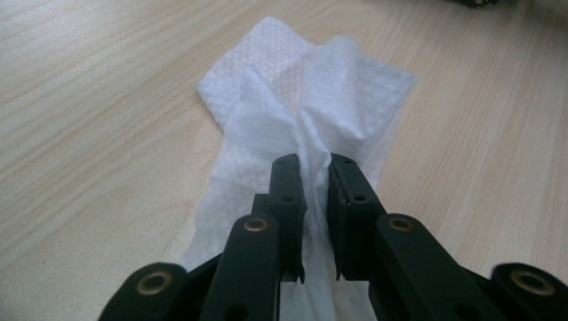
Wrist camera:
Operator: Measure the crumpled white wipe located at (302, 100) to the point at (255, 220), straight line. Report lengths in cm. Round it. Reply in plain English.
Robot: The crumpled white wipe located at (302, 100) and the point at (255, 220) are 7cm apart.
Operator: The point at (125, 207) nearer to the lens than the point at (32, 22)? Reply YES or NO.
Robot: YES
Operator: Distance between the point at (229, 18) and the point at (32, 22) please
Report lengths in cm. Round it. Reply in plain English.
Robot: Straight-line distance, the point at (229, 18) to the point at (32, 22): 9cm.
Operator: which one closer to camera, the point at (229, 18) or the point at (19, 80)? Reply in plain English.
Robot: In this photo, of the point at (229, 18) and the point at (19, 80), the one closer to the camera is the point at (19, 80).
